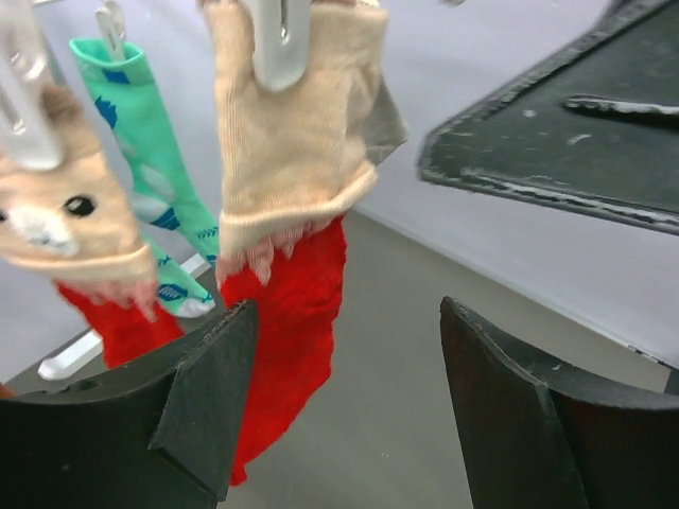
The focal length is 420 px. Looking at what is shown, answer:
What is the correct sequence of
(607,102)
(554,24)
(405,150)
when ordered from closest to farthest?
(607,102) < (554,24) < (405,150)

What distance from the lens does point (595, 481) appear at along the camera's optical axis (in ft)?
0.194

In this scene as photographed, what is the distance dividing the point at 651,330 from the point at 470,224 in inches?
12.19

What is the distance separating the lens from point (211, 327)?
0.116 m

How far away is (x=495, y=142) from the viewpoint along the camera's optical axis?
0.097m

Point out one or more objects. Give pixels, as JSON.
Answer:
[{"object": "mint-green sock", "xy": [150, 159]}]

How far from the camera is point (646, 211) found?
8.8 cm

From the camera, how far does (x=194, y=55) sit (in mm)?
577

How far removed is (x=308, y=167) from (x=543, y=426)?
100 mm

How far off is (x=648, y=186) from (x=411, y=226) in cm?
70.2

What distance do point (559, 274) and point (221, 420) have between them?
66.9 centimetres

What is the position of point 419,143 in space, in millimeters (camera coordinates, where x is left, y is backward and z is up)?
(-127, -704, 190)

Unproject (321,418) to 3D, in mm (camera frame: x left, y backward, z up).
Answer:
(29, -530, -209)

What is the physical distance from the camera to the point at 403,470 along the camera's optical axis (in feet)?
1.589

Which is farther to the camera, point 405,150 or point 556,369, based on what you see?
point 405,150

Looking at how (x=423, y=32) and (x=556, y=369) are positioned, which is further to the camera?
(x=423, y=32)

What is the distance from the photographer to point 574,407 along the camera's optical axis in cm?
6.0

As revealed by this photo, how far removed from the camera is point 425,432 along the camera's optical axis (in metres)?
0.516
